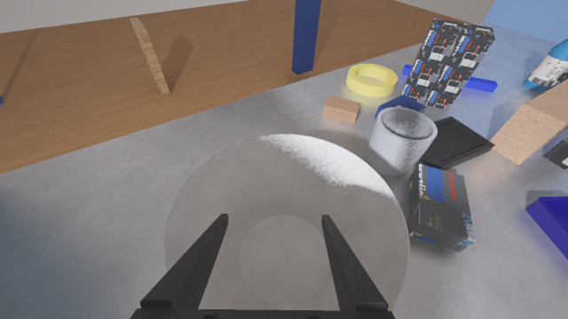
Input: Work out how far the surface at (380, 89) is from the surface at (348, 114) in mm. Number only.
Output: 123
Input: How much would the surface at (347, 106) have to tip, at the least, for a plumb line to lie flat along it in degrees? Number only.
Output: 88
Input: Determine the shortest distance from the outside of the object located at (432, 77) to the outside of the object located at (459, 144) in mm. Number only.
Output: 44
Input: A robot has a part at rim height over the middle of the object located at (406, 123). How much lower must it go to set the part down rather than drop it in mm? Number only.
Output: 70
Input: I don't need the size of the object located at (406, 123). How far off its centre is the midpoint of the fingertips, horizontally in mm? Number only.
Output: 244
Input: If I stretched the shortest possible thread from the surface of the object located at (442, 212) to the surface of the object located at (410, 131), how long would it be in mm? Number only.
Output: 5
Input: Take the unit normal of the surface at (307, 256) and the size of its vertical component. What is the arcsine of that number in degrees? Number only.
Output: 90
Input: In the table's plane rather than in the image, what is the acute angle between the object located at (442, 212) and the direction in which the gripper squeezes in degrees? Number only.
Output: 69
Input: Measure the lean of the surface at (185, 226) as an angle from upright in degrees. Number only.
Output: 21
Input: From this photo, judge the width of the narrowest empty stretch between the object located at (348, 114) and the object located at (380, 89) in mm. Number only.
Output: 71
